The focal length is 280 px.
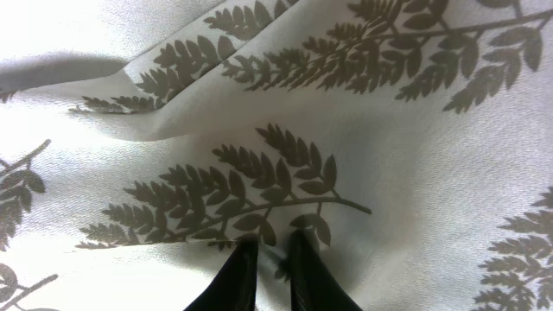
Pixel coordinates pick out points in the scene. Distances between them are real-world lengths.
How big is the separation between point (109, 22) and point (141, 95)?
0.021 meters

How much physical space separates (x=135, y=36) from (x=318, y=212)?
7.5 cm

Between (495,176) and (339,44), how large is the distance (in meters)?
0.060

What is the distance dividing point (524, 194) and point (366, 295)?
0.184ft

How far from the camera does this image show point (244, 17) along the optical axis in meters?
0.077

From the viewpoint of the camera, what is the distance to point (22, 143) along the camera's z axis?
8.4cm

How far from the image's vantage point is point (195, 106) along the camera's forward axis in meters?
0.080

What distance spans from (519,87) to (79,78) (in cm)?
12.9

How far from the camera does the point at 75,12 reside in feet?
0.255

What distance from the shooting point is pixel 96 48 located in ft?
0.265

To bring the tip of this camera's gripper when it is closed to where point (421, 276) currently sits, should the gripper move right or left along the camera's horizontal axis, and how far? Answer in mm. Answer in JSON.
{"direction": "right", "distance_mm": 47}

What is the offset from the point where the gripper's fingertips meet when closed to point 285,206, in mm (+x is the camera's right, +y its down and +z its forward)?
(4, -19, -7)

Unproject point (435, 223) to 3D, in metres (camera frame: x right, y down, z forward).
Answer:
(0.049, 0.021, 0.085)

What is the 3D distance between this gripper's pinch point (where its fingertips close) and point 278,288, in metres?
0.010

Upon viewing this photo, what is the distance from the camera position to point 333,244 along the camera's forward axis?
8.9 centimetres

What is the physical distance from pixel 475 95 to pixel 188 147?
0.279 feet

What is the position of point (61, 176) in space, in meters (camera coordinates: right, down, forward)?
(-0.065, 0.007, 0.085)

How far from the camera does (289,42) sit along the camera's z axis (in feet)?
0.252

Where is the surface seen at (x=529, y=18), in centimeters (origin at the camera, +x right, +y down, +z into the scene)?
(7.1, -3.8, 7.8)

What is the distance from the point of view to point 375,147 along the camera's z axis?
8.4 centimetres

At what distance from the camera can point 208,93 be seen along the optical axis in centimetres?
7.9
